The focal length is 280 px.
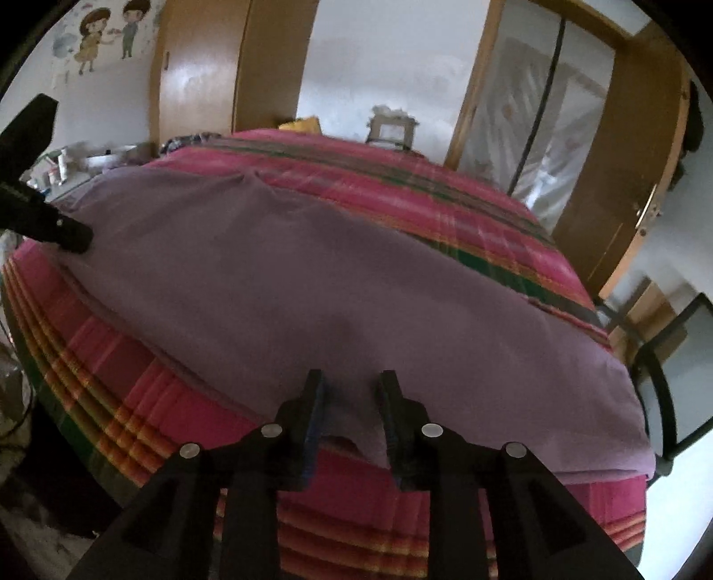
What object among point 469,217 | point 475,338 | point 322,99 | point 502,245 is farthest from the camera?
point 322,99

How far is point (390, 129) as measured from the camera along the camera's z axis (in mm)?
1176

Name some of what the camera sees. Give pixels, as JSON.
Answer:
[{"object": "black-framed chair", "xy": [669, 370]}]

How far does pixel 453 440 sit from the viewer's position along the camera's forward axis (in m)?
0.073

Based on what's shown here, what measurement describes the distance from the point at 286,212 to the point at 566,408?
258 millimetres

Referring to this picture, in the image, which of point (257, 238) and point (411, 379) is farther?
point (257, 238)

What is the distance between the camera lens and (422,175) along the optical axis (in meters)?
0.476

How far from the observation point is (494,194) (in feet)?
1.725

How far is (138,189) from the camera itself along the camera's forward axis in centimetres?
23.1

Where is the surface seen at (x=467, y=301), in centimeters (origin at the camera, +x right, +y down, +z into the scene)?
(7.7, -0.4, 17.8)

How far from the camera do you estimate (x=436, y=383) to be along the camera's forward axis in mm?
131

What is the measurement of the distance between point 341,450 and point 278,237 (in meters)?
0.152

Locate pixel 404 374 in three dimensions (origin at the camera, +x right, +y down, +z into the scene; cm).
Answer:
(2.5, 3.3, 13.2)

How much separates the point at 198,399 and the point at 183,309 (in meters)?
0.053

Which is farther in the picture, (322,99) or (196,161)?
(322,99)

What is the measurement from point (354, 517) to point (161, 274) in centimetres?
18.0

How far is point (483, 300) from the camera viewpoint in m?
0.180

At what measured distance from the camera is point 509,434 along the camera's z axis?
0.113 meters
